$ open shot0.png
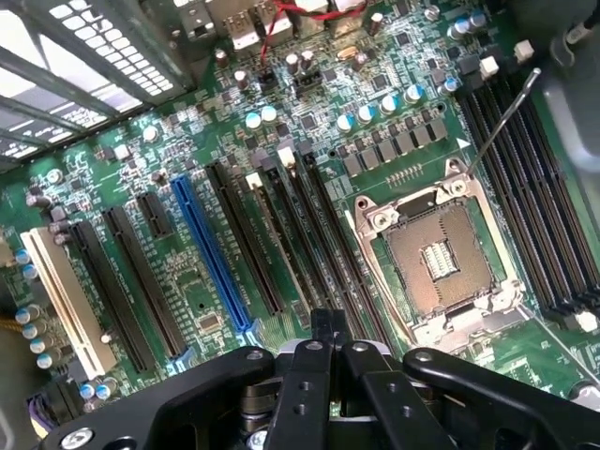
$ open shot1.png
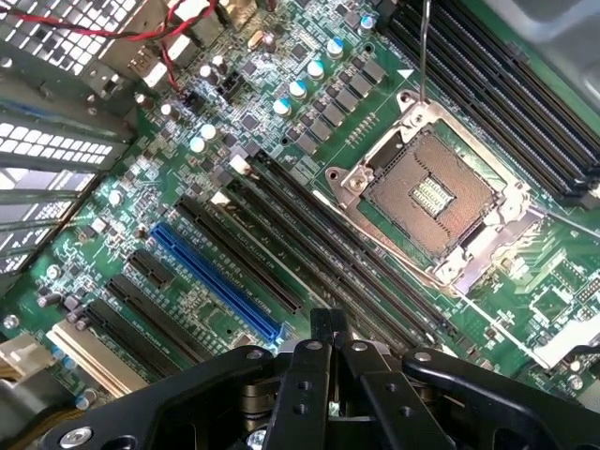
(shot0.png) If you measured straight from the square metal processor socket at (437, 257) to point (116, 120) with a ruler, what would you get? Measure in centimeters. around 19.5 cm
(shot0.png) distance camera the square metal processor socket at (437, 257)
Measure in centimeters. around 21.0 cm
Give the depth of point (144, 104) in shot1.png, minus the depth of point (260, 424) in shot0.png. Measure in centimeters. 9.0 cm
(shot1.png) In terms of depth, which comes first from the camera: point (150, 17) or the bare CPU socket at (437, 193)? point (150, 17)
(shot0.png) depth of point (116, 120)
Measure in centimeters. around 20.0 cm
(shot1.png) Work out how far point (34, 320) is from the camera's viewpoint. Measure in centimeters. around 21.9 cm
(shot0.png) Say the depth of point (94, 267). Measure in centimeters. around 19.9 cm
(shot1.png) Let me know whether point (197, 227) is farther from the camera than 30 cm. nope
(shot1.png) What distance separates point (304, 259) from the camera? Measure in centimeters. around 20.7 cm
